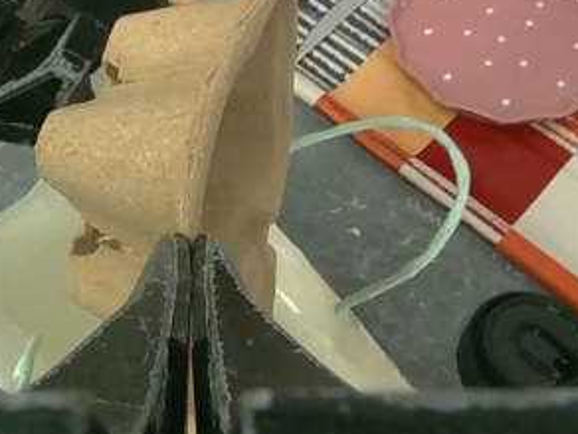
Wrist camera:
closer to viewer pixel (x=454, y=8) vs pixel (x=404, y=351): pixel (x=404, y=351)
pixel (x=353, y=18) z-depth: 71 centimeters
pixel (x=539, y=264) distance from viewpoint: 60 centimeters
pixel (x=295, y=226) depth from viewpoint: 63 centimeters
